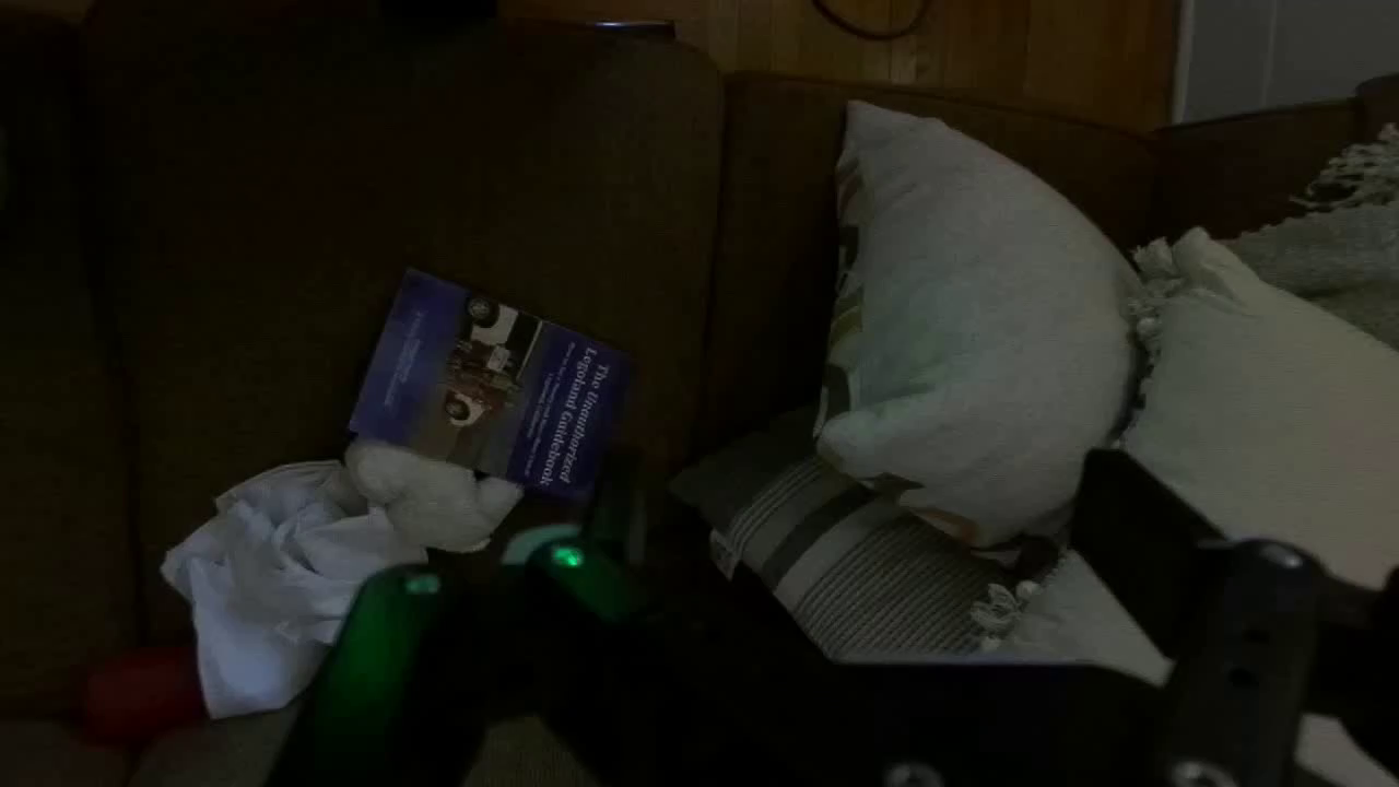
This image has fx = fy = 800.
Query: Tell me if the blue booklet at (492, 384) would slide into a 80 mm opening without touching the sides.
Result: Nope
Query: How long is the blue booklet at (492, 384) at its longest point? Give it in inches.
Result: Approx. 9.1 in
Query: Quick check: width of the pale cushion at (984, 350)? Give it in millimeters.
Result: Approx. 243 mm
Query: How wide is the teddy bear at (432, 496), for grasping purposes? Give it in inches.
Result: Approx. 3.1 in
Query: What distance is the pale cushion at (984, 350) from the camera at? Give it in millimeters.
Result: Approx. 609 mm
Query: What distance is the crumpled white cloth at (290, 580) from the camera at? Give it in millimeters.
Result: Approx. 687 mm
